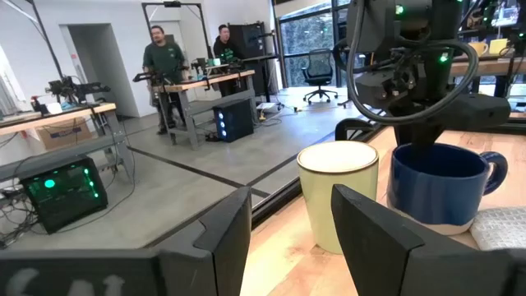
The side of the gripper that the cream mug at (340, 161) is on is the right.
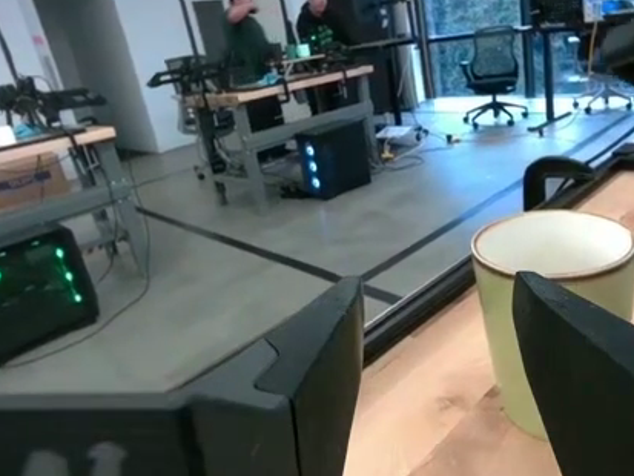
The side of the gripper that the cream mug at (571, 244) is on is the right.
